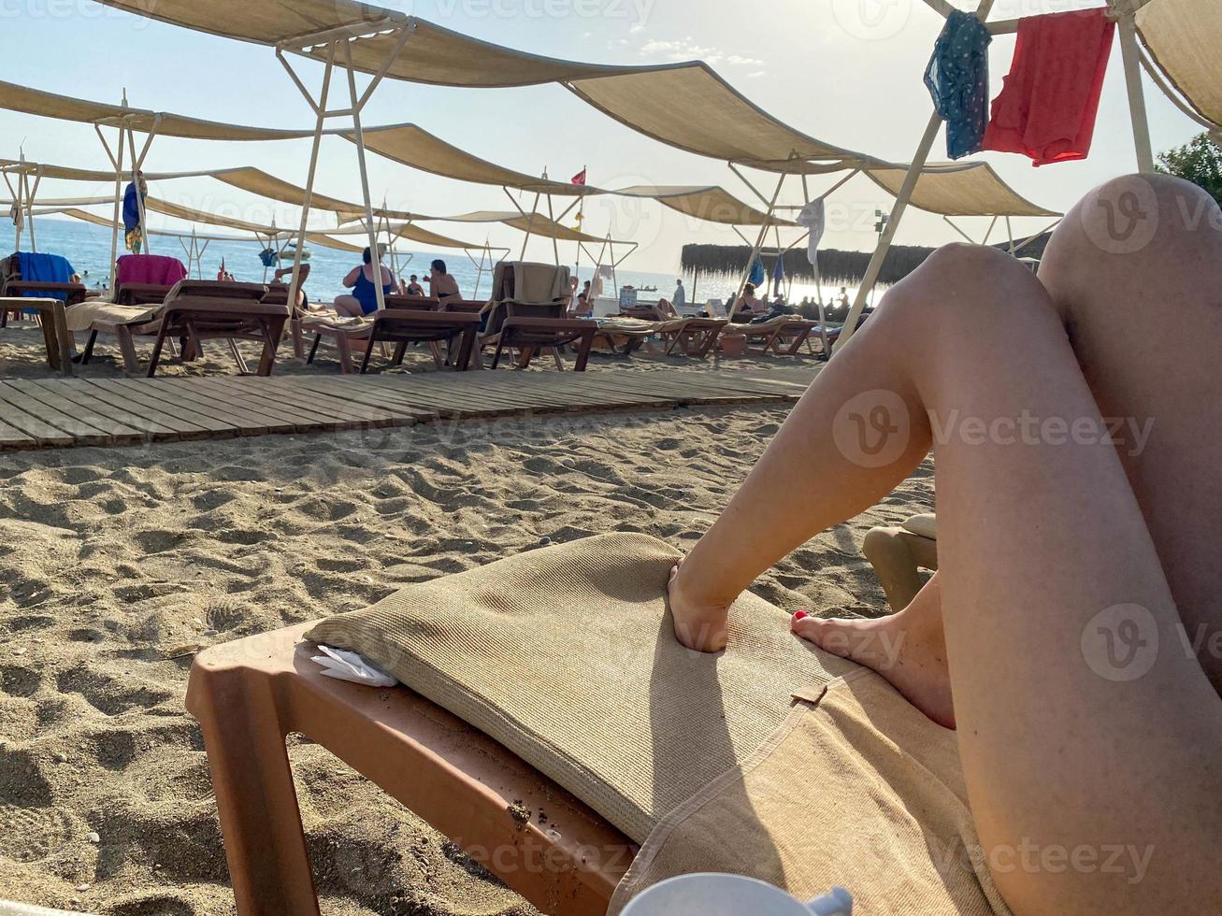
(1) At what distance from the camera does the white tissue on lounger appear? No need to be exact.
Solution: About 1030 millimetres from the camera.
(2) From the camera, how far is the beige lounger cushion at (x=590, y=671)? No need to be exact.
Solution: Somewhere near 1070 millimetres.
